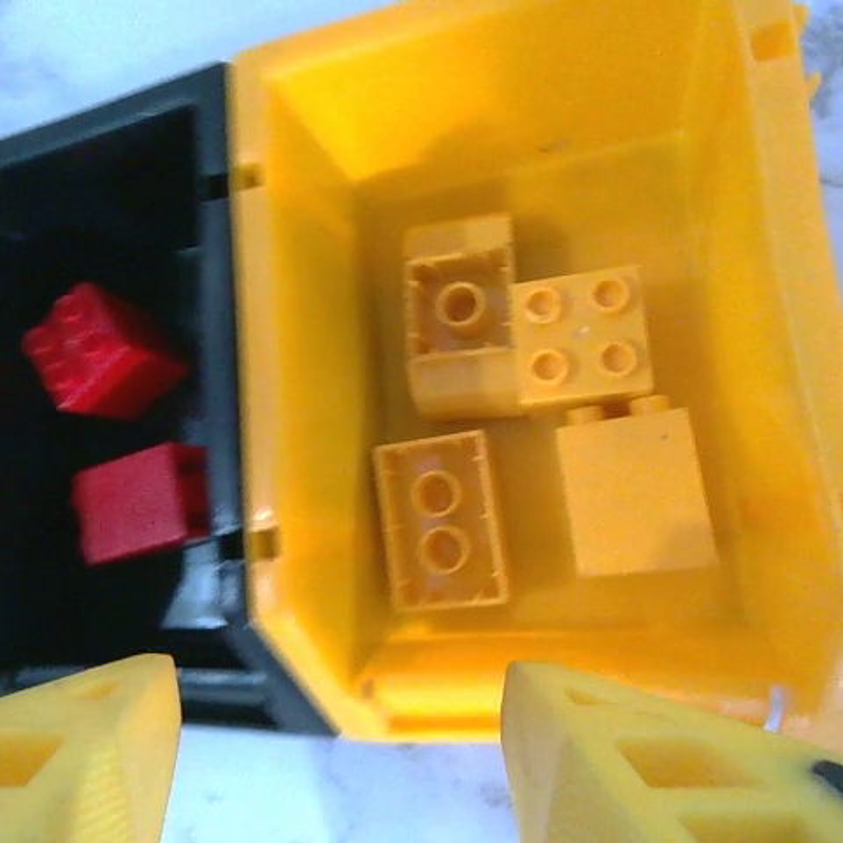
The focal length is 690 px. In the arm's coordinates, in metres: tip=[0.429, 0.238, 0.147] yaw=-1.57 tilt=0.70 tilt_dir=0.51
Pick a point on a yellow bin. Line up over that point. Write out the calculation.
Yellow bin: pixel (636, 130)
Spot straight below the gripper: (499, 613)
Error right in the image ~ 0.046 m
Error up in the image ~ 0.141 m
Image right, in the arm's axes = (cos(yaw), sin(yaw)) = (cos(-1.57), sin(-1.57)) = (0.001, -1.000)
Image up, in the arm's axes = (-sin(yaw), cos(yaw)) = (1.000, 0.001)
Move = error right * image right + error up * image up = 0.046 * (0.001, -1.000) + 0.141 * (1.000, 0.001) = (0.141, -0.046) m
New position = tip + move = (0.429, 0.238) + (0.141, -0.046) = (0.570, 0.192) m
Length of the move = sqrt(0.141**2 + (-0.046)**2) = 0.148 m
Lined up before the move (within 0.02 m)? 0.148 >= 0.02, so no
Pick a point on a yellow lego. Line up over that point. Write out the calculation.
Yellow lego: pixel (439, 518)
Spot straight below the gripper: (499, 613)
Error right in the image ~ -0.013 m
Error up in the image ~ 0.027 m
Image right, in the arm's axes = (cos(yaw), sin(yaw)) = (cos(-1.57), sin(-1.57)) = (0.001, -1.000)
Image up, in the arm's axes = (-sin(yaw), cos(yaw)) = (1.000, 0.001)
Move = error right * image right + error up * image up = -0.013 * (0.001, -1.000) + 0.027 * (1.000, 0.001) = (0.027, 0.013) m
New position = tip + move = (0.429, 0.238) + (0.027, 0.013) = (0.456, 0.251) m
Length of the move = sqrt(0.027**2 + 0.013**2) = 0.030 m
Lined up before the move (within 0.02 m)? 0.030 >= 0.02, so no
